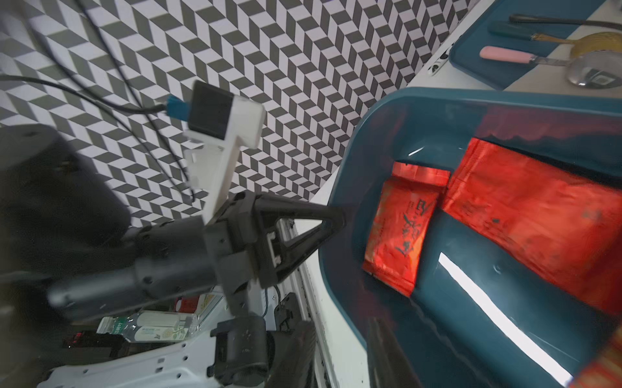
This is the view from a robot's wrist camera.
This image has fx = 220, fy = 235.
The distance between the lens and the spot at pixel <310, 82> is 44.1 cm.
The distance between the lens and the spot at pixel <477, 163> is 16.3 cm.
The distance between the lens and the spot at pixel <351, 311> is 19.0 cm.
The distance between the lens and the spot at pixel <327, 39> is 40.4 cm.
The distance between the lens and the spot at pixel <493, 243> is 16.5 cm.
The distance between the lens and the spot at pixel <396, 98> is 15.7 cm.
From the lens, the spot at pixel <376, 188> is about 22.1 cm away.
